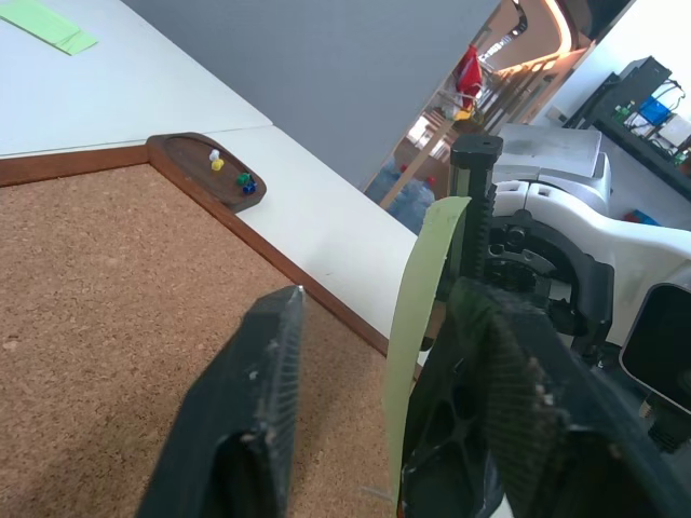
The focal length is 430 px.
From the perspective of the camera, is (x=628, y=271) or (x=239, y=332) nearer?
(x=239, y=332)

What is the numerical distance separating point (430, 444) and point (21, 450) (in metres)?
0.130

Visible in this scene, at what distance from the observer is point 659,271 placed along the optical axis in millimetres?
148

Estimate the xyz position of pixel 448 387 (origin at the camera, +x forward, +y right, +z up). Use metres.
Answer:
(0.094, 0.023, -0.028)

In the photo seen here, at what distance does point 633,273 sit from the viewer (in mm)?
152

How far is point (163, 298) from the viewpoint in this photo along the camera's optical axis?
8.55 inches

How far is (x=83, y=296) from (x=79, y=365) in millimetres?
37

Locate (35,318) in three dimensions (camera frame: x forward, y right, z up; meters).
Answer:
(0.168, -0.124, -0.023)

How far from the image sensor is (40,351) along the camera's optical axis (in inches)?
6.29

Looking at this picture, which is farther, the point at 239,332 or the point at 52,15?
the point at 52,15

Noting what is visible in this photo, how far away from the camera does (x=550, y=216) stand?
0.158 meters

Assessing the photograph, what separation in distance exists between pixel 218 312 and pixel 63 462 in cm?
10.5

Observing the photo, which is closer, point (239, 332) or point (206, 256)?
point (239, 332)

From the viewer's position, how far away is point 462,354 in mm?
90

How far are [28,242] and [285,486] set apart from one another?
0.622ft

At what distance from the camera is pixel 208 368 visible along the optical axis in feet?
0.232

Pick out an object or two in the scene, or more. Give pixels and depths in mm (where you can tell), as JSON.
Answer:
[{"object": "dark brown tray", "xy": [186, 164], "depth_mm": 343}, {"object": "green note", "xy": [422, 291]}]

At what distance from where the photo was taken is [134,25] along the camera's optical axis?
56.0 centimetres
